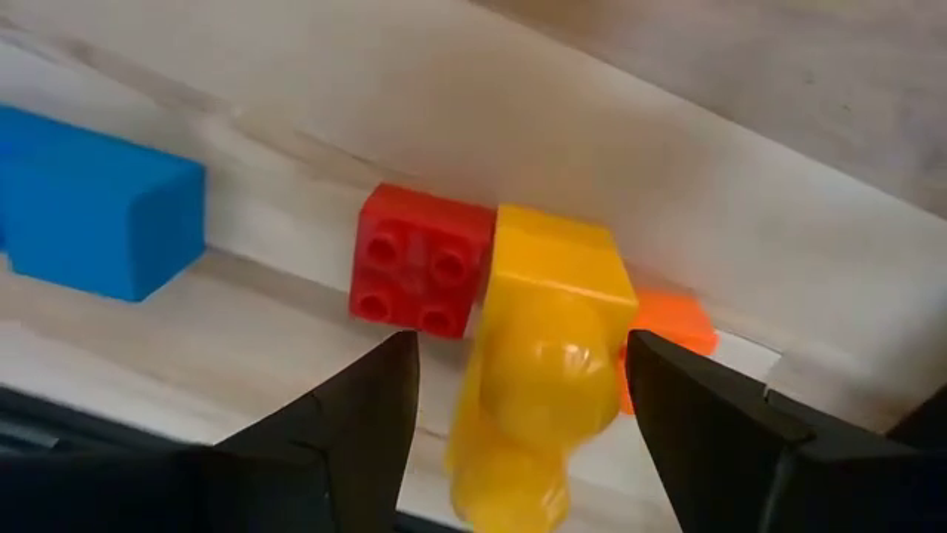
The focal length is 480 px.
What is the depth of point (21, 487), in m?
0.04
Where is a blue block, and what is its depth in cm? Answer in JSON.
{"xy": [99, 194], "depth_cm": 10.7}
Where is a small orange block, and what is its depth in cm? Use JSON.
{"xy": [672, 317], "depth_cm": 13.2}
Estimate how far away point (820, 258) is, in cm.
13.6
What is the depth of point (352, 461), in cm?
6.6
